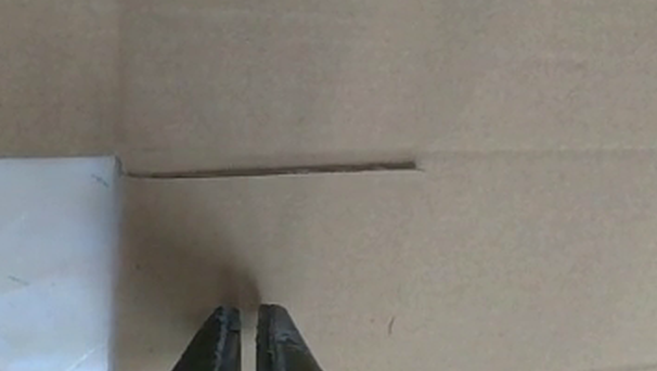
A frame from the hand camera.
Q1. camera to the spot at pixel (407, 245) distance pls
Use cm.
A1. 16.3 cm.

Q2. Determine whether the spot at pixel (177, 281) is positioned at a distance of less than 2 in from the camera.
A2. No.

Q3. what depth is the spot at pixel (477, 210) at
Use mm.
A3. 167 mm.

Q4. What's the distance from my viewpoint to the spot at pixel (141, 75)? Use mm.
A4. 126 mm.

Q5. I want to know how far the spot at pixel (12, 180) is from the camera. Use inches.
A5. 4.9 in.

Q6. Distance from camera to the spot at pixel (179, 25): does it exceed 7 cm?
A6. Yes.

